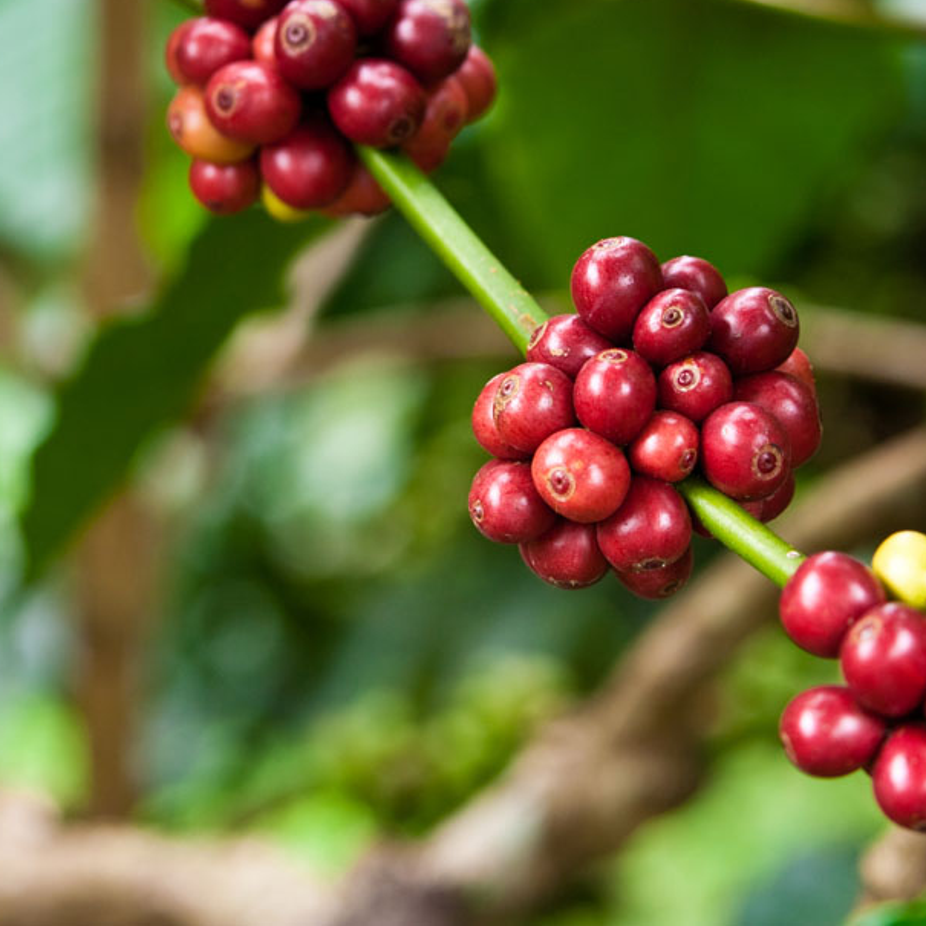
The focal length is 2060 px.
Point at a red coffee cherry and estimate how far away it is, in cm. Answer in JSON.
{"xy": [827, 600], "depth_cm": 25.5}
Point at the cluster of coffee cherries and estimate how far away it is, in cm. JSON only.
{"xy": [640, 418], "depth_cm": 27.1}
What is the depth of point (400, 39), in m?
0.32
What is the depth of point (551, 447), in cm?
26.9
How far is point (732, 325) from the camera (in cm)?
28.1
